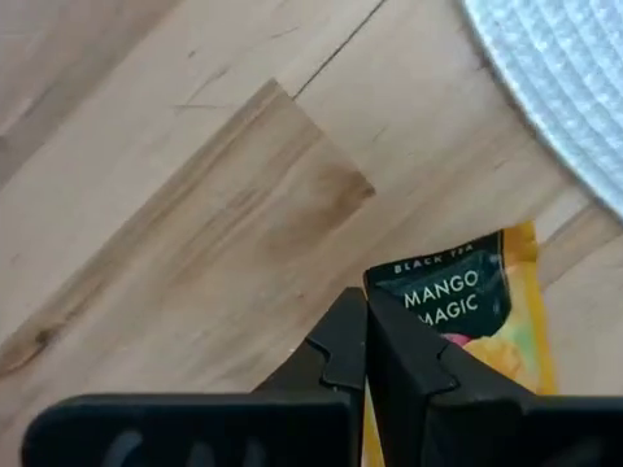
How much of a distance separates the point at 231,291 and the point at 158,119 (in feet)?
0.17

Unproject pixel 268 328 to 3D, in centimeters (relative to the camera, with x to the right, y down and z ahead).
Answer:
(-1.3, 2.8, 12.4)

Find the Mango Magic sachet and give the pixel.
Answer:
(396,301)

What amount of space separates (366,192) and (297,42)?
44 mm

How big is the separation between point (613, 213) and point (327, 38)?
9.3cm

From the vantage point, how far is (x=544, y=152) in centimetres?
11.3

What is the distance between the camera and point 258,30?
11.2 cm

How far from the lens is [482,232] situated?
11.7cm

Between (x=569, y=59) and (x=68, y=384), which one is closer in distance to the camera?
(x=569, y=59)

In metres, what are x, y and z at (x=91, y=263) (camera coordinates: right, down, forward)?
(-0.063, 0.009, 0.123)

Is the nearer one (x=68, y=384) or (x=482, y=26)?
(x=482, y=26)

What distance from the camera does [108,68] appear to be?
4.54 inches

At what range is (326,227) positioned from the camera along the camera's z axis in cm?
11.9

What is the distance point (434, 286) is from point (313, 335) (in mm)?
55

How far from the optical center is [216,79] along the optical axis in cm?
11.5

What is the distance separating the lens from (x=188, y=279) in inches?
4.84

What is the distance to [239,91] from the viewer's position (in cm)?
11.5
